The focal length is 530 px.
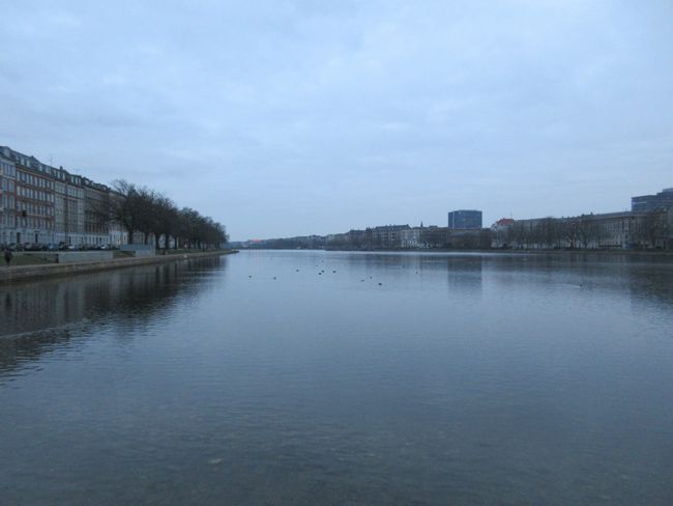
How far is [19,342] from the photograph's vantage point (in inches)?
635

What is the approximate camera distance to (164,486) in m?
6.81

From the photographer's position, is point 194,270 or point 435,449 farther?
point 194,270

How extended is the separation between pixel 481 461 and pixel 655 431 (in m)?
3.47

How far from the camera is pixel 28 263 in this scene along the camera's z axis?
151ft

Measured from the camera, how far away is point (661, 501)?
21.6ft

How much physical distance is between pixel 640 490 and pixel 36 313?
22793 millimetres

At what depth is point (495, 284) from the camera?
38656 millimetres

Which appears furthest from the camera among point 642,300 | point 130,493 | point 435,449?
point 642,300

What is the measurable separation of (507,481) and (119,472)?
5.24 metres

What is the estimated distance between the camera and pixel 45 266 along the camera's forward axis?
4259cm

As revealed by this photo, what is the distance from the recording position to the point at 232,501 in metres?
6.47

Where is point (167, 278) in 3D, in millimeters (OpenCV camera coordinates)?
(-14811, 2219, 46250)

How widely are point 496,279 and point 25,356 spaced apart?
3668 centimetres

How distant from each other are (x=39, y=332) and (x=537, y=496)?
16.9 meters

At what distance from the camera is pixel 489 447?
817 centimetres

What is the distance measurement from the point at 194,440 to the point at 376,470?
299 cm

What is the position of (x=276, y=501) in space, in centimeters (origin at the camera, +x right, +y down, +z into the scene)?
(-73, 303, 646)

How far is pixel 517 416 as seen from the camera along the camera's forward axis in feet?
31.6

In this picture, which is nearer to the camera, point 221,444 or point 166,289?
point 221,444

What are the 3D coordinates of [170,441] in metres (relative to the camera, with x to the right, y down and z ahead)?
(-2.61, 2.95, 8.30)

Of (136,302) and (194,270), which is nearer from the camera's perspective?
(136,302)

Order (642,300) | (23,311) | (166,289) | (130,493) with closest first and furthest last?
(130,493) → (23,311) → (642,300) → (166,289)
